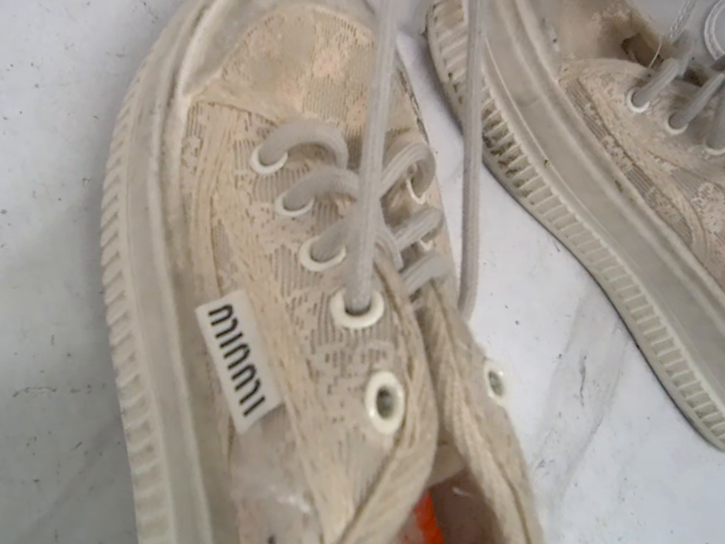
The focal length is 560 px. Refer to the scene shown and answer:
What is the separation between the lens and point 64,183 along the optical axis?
6.14 inches

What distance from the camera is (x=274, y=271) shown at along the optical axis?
102 millimetres

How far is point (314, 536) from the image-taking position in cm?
7.6

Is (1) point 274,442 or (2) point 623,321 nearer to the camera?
(1) point 274,442

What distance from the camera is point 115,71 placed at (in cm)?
17.4

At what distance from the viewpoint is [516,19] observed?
21.9cm

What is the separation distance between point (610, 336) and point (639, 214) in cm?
5.7

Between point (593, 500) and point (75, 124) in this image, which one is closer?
point (75, 124)

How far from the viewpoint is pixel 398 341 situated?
8.9 centimetres

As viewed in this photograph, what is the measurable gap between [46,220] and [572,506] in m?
0.207

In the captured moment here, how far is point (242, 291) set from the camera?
0.103m

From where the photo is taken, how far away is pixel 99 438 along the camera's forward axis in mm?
145

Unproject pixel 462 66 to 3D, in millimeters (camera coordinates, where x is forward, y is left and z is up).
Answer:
(234, -39, 79)

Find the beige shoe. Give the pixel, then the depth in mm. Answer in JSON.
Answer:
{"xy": [296, 206], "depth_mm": 110}

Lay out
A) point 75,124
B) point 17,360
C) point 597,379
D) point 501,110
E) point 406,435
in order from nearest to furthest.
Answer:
point 406,435
point 17,360
point 75,124
point 501,110
point 597,379

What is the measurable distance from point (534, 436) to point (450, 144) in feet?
0.374

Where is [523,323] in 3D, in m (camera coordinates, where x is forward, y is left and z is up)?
(0.238, -0.063, -0.019)

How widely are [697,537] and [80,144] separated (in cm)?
27.9
